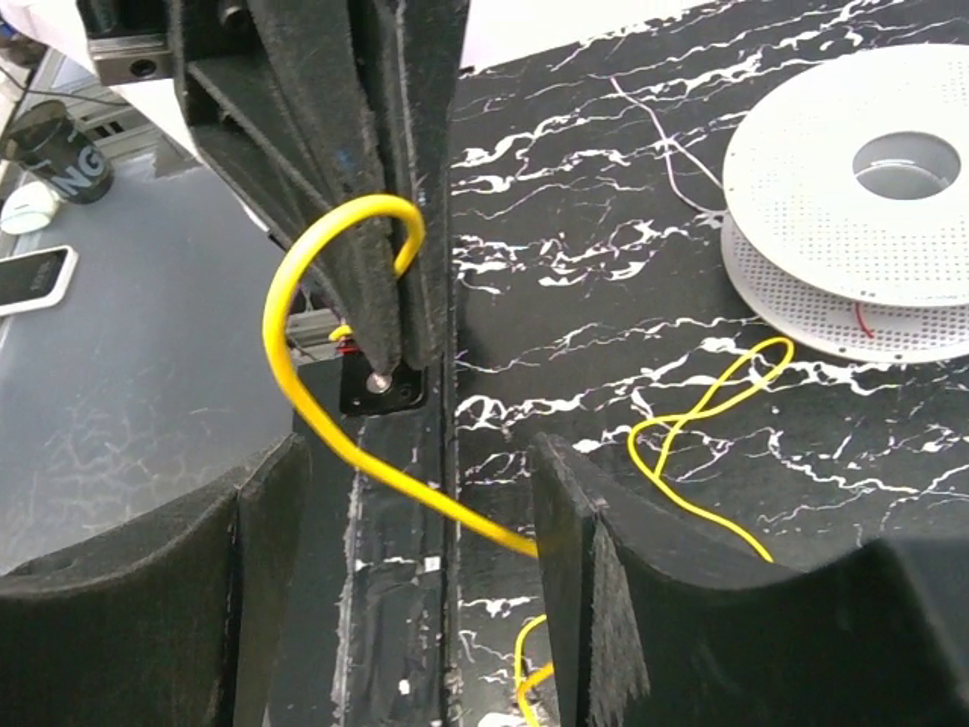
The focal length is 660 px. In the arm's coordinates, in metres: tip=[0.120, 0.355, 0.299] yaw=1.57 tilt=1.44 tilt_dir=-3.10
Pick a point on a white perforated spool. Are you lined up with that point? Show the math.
White perforated spool: pixel (951, 249)
Where the gripper would land if it went straight down: (588, 647)
Gap right in the image ≈ 0.226 m
Gap up in the image ≈ 0.173 m
Image right, in the arm's axes = (cos(yaw), sin(yaw)) = (cos(1.57), sin(1.57)) = (0.001, 1.000)
Image up, in the arm's axes = (-sin(yaw), cos(yaw)) = (-1.000, 0.001)
Move = gap right × image right + gap up × image up = 0.226 × (0.001, 1.000) + 0.173 × (-1.000, 0.001) = (-0.173, 0.226) m
Goal = tip + move = (0.120, 0.355) + (-0.173, 0.226) = (-0.053, 0.581) m
Distance to move = √((-0.173)² + 0.226²) = 0.285 m
Lined up (within 0.02 m)? 0.285 ≥ 0.02, so no
